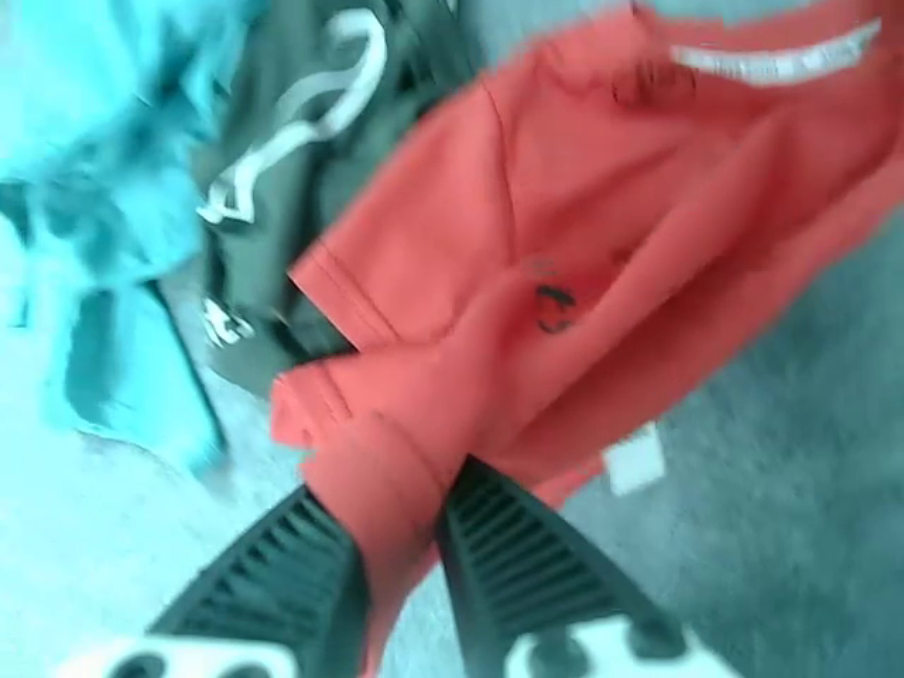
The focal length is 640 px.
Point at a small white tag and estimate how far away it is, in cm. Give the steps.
Position in the image: (636, 459)
Endpoints: (606, 469), (662, 450)
Size in pixels = sqrt((662 - 606)^2 + (469 - 450)^2) = 59 px
Real size: about 2.3 cm
Depth = focal length * real size / size in pixels = 640 * 2.3 / 59 = 24.9 cm
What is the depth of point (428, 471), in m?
0.114
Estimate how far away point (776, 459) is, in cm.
24.7
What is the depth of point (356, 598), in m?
0.099
